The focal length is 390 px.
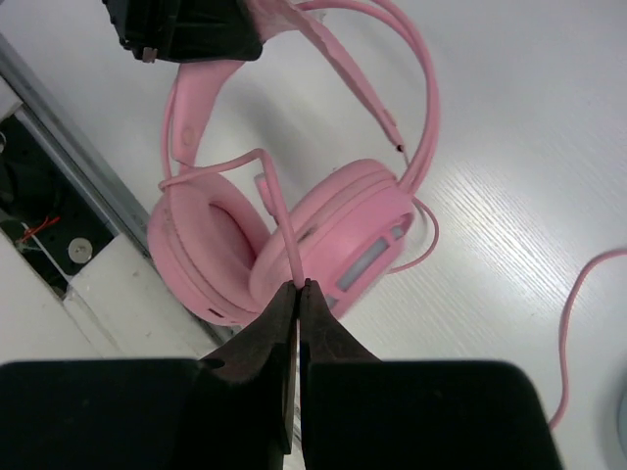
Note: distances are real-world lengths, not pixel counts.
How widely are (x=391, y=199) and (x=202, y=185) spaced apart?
0.12 meters

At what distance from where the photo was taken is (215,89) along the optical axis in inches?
11.00

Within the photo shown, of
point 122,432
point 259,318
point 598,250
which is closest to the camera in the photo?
point 122,432

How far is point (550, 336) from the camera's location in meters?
0.38

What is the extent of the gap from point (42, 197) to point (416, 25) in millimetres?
445

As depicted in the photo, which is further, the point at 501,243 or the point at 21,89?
the point at 21,89

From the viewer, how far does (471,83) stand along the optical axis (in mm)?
395

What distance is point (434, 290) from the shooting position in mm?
398

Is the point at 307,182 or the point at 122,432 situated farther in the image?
the point at 307,182

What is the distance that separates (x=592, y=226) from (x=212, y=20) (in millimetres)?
386

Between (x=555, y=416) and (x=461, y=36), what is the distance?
0.40m

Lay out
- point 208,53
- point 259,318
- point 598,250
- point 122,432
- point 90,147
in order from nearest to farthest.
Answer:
point 122,432
point 259,318
point 208,53
point 598,250
point 90,147

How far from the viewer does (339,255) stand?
18.5 cm

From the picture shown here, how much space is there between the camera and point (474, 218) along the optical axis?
39.3 centimetres

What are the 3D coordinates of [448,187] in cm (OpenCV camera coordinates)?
(13.6, -5.2, 39.7)

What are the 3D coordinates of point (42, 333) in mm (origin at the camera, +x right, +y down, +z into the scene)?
(-326, 114, 457)

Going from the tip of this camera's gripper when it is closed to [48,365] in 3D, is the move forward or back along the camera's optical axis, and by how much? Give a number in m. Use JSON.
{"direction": "back", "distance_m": 0.116}

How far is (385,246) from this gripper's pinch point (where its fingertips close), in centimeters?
6.7

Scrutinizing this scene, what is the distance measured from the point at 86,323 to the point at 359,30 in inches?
17.75

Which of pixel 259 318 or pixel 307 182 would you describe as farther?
pixel 307 182

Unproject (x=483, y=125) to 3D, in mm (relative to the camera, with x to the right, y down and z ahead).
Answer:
(172, -115, 393)

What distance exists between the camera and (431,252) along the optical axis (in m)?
0.40

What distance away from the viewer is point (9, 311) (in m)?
0.46

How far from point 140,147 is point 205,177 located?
9.28 inches

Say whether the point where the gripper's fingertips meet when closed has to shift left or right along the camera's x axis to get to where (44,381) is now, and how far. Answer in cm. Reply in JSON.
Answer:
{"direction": "left", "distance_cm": 1.8}

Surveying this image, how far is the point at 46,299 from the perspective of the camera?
1.503 feet

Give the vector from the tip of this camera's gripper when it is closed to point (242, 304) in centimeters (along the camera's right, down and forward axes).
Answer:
(-3.5, 1.7, 6.5)
